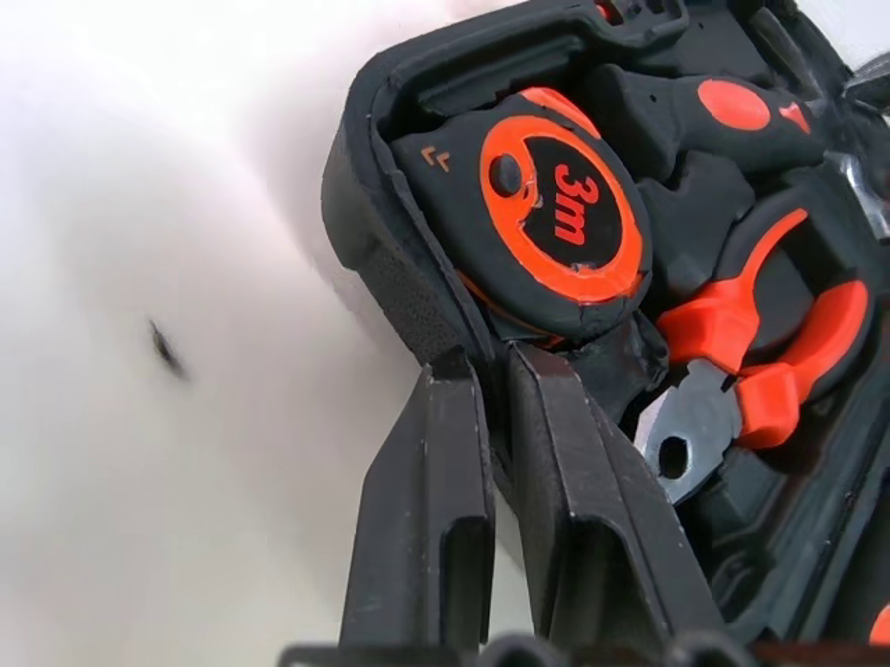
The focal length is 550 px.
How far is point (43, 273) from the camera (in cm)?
11.1
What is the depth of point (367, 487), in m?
0.059
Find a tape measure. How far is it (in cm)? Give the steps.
Position in the image: (533, 207)
Edges: (482, 110), (599, 333)
Size in the image = sqrt((599 - 482)^2 + (333 - 110)^2) = 252 px
True size ≈ 4.5 cm
Distance = focal length * true size / size in the image = 550 * 4.5 / 252 = 9.8 cm
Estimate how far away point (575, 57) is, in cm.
13.7
